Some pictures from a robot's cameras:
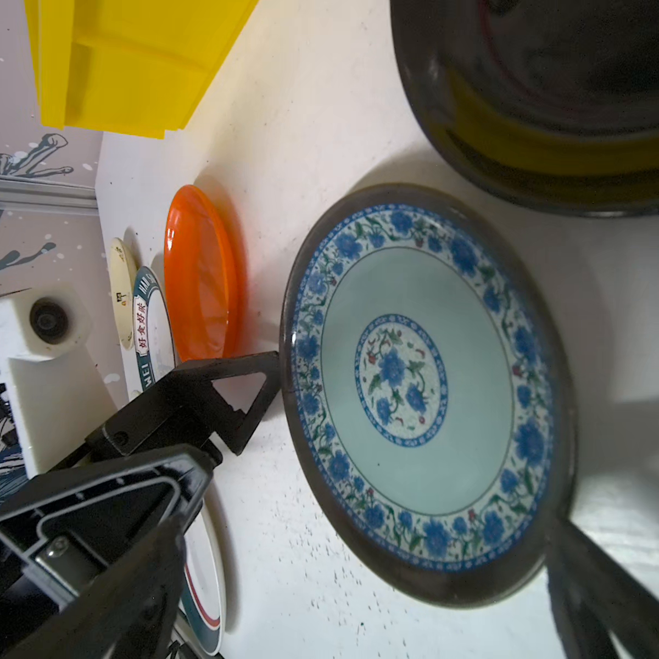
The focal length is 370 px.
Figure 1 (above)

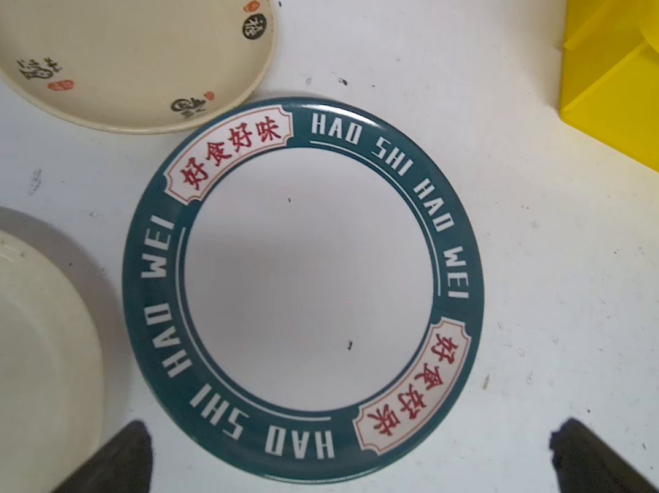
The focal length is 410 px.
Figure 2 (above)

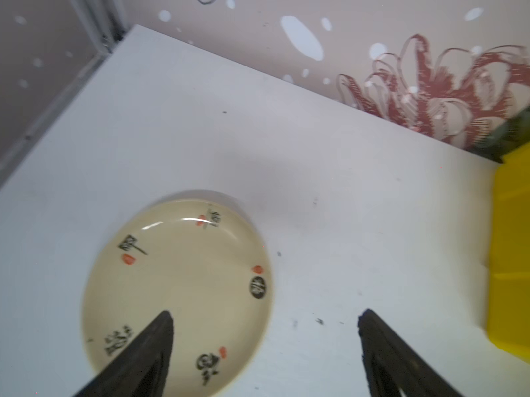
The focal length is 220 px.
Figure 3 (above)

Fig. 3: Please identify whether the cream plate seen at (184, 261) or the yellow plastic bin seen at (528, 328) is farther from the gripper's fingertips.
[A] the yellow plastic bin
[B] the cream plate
[A] the yellow plastic bin
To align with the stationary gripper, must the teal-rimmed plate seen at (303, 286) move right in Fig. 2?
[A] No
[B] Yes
[B] Yes
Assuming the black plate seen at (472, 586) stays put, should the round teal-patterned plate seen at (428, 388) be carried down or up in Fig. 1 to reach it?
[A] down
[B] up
[A] down
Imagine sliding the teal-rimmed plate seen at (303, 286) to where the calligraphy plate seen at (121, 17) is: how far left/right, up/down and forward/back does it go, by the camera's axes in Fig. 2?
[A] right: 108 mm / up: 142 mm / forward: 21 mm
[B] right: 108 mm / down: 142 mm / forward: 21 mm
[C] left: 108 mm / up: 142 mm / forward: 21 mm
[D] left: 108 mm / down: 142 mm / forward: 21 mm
[C] left: 108 mm / up: 142 mm / forward: 21 mm
